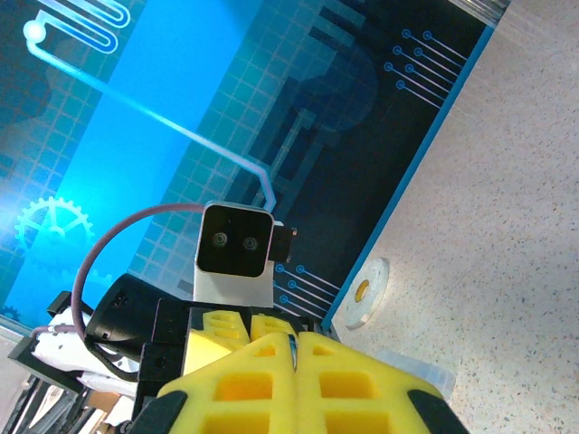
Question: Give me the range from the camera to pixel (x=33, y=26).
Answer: The depth is 65.7 cm.

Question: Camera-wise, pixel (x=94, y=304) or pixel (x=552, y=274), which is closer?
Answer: Closer: pixel (x=552, y=274)

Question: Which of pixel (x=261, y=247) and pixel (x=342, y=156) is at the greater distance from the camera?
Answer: Pixel (x=342, y=156), I'd say.

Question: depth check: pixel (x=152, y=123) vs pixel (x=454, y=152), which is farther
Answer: Pixel (x=152, y=123) is farther.

